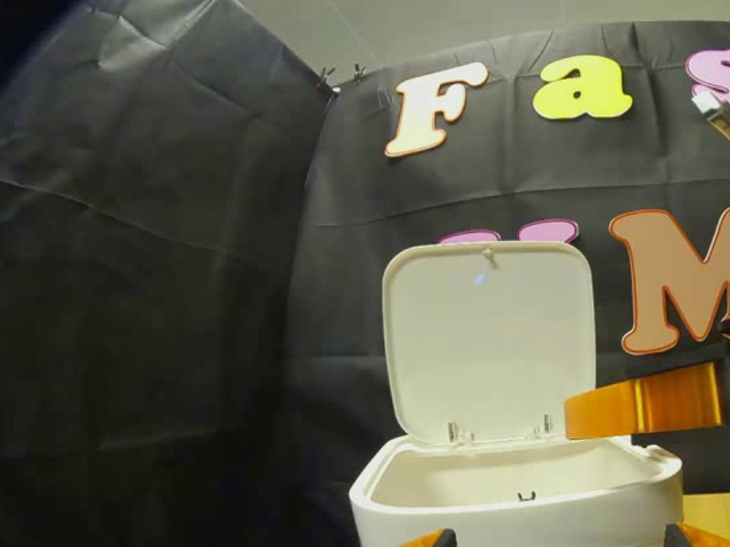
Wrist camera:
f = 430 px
How much farther away does pixel x=378, y=149 sit than pixel x=704, y=70, in inches? Round it.
17
How much farther away does pixel x=235, y=143 sit than pixel x=551, y=176, in inches? Round it.
5
How much farther away does pixel x=256, y=388 sit than pixel x=565, y=152, in inches? Round it.
6
Give me the range from the camera to pixel x=712, y=158. Use inches. Round it.
23
